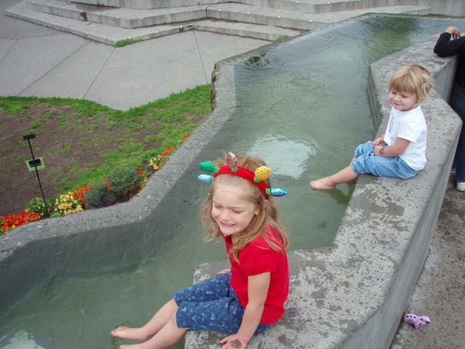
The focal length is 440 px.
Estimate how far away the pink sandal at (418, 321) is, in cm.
312.1
